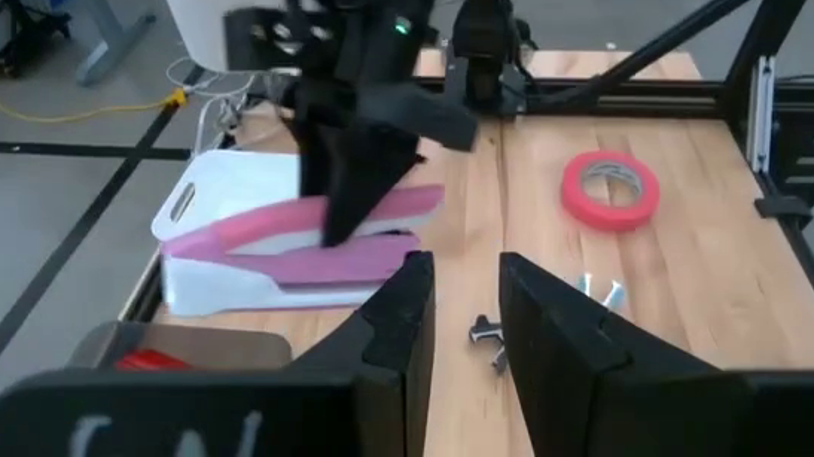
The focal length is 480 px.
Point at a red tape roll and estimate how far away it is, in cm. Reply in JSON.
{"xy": [618, 219], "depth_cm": 57.1}
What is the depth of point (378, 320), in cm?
7.2
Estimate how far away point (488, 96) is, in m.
0.720
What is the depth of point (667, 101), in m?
0.730
